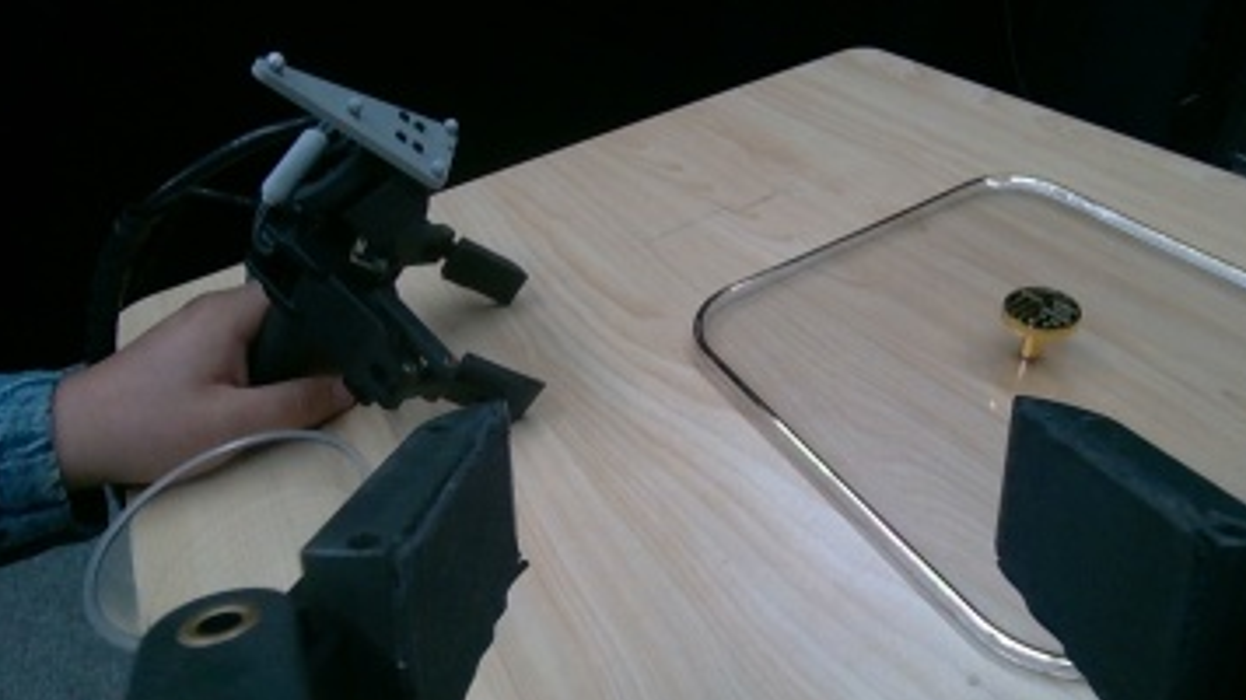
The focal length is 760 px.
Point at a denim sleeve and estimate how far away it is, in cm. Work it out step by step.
Location: (12, 512)
Edges: (14, 376), (14, 558)
Apparent size = 558 - 376 = 182 px
Real size ≈ 7.5 cm
Distance = focal length · real size / apparent size = 760 · 7.5 / 182 = 31.3 cm
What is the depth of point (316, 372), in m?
0.353
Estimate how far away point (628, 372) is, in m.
0.372
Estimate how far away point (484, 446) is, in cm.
8.6
